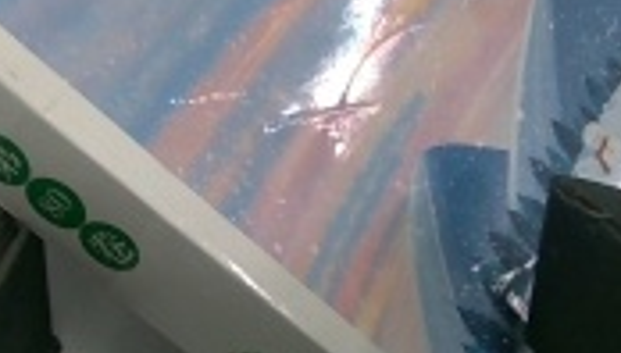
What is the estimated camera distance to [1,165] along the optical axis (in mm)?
79

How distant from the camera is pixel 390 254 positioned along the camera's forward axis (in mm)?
99

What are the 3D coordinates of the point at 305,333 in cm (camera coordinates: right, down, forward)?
(-0.1, 1.7, 8.2)

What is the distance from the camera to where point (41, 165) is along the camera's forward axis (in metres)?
0.08

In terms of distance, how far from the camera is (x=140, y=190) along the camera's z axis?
0.252ft

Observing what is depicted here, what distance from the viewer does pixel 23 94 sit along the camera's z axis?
0.07 m

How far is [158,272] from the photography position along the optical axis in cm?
8.2

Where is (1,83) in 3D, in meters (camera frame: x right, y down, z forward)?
(-0.029, -0.009, 0.072)

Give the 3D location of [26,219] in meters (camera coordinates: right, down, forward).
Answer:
(-0.031, 0.005, 0.083)

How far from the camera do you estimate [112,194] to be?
7.7 centimetres

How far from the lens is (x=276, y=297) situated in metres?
0.08

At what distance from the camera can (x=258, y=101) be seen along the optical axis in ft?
0.32
